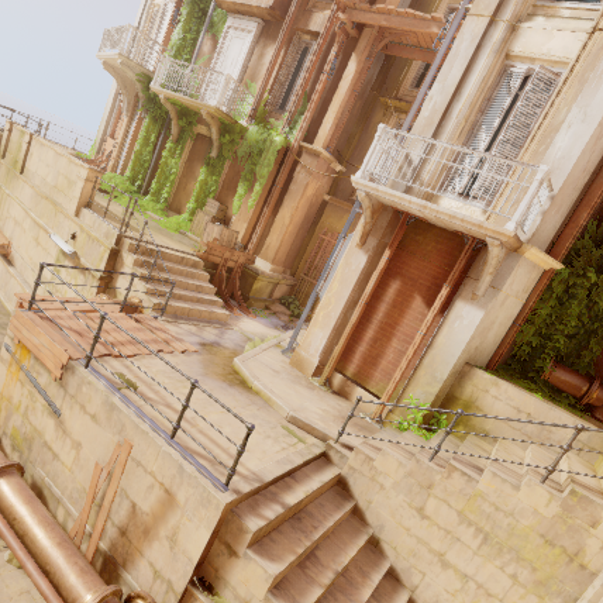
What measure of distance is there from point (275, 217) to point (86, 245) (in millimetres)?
6792

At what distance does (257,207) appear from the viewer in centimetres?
1673

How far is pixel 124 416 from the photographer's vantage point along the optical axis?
620 cm

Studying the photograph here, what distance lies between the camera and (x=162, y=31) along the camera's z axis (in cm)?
2049

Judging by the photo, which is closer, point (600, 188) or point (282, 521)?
point (282, 521)

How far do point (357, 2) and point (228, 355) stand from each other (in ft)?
40.4

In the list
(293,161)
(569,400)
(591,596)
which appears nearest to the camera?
(591,596)

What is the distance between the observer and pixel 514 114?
9588 mm

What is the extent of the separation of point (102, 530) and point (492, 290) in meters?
7.99

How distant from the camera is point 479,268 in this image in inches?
368

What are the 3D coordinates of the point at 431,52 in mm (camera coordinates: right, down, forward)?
(4045, -7897, 15613)

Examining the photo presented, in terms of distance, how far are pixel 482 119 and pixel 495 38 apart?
1473 mm

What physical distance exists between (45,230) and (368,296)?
10670 mm

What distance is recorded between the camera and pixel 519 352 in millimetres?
10264

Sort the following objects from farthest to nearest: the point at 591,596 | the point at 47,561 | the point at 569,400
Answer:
the point at 569,400, the point at 591,596, the point at 47,561

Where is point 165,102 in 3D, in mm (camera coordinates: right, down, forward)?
(-5300, -7599, 17355)

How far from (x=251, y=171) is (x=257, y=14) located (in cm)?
583

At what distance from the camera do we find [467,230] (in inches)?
350

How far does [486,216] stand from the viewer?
978 centimetres

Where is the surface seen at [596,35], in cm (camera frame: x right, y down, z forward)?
(519, -470, 908)

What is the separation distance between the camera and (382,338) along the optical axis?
10.6 meters

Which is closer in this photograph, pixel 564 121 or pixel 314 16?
pixel 564 121

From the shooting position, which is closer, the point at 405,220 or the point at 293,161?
the point at 405,220
